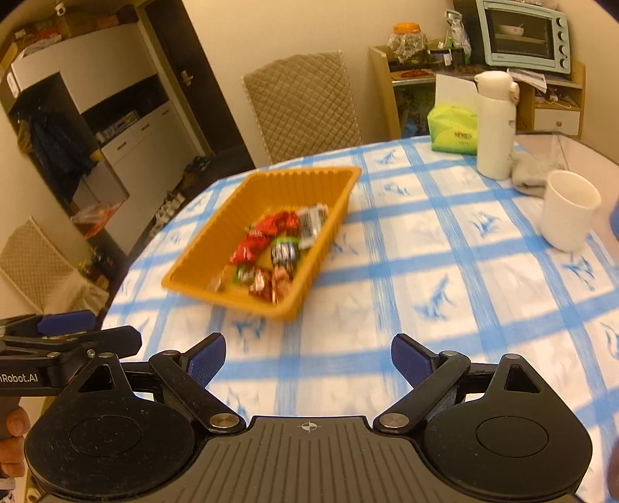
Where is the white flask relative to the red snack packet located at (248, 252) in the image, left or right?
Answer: Right.
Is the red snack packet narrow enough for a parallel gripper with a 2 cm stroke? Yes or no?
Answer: No.
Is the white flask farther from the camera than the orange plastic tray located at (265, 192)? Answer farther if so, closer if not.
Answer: Closer.
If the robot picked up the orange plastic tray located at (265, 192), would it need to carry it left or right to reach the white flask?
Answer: Right.
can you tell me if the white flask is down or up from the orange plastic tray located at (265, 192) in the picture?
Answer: Up.
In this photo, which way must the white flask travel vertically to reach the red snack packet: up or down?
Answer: Down.
